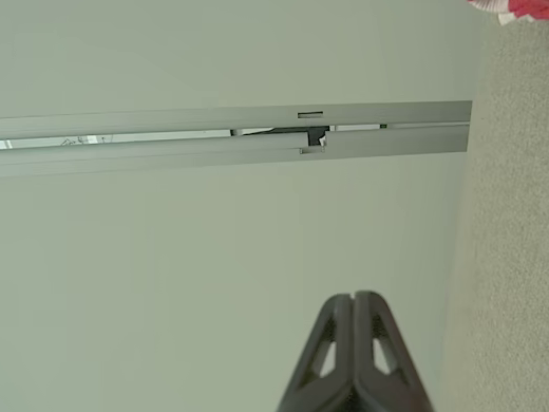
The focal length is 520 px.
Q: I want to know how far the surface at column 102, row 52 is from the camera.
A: 62.8 cm from the camera.
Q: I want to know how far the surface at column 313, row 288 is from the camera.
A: 75.5 cm from the camera.
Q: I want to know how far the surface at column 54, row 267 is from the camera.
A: 74.4 cm from the camera.
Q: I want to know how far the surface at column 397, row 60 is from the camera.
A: 61.1 cm from the camera.
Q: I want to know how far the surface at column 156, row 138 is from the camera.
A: 67.2 cm from the camera.
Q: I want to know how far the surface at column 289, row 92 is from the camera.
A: 63.5 cm from the camera.
